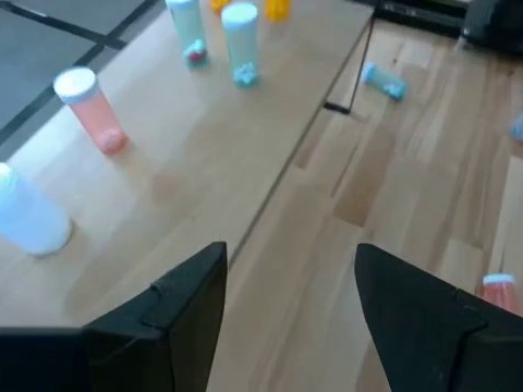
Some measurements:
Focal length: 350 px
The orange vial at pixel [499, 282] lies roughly 31.2 centimeters from the fingertips.
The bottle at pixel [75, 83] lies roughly 19.7 centimeters from the fingertips.
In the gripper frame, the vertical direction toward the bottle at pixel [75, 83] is up.
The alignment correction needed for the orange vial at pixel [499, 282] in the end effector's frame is 21.1 centimeters right and 13.2 centimeters down.
